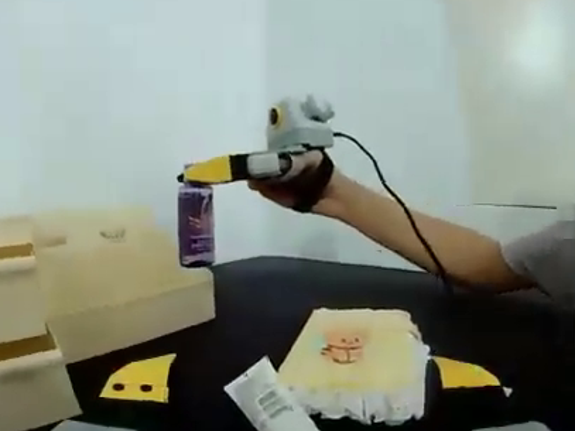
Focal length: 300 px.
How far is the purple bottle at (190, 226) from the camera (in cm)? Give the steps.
True span: about 3.9 cm
Opposite edges: (178, 226), (214, 226)
Span in the image = 214 - 178 = 36 px
Distance = focal length * true span / span in the image = 300 * 3.9 / 36 = 32.5 cm
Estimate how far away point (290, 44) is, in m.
0.691
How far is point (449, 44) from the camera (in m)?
0.482
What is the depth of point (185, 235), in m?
0.303
